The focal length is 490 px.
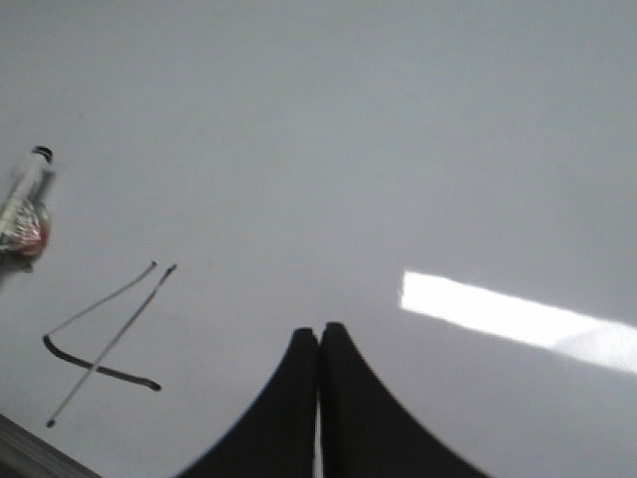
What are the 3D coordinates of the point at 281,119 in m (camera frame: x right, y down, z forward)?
(-0.029, -0.094, 0.382)

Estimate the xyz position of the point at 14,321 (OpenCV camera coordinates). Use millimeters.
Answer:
(-201, 54, 329)

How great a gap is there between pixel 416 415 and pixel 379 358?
0.114 ft

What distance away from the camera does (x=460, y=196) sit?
0.315 metres

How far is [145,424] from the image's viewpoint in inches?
11.04

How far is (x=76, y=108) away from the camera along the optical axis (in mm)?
438

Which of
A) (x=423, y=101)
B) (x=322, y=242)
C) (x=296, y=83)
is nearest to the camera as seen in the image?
(x=322, y=242)

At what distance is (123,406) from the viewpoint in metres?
0.288

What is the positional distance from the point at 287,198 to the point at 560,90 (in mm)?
204

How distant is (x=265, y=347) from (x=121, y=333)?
0.095 meters

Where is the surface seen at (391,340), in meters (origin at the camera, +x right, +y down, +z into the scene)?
(0.041, 0.057, 0.278)

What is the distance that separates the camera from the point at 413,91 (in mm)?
367

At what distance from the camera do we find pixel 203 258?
1.081ft

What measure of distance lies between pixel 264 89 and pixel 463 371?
10.58 inches

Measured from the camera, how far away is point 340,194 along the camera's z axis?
334 millimetres

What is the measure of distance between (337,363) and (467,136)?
0.279m

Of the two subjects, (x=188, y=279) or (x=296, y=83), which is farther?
(x=296, y=83)

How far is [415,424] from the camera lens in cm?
7.5

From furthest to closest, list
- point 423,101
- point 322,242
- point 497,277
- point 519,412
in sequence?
point 423,101
point 322,242
point 497,277
point 519,412

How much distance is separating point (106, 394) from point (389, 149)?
0.785 ft

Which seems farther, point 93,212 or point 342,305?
point 93,212

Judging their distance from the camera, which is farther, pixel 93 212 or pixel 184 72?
pixel 184 72

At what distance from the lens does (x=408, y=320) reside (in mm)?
281
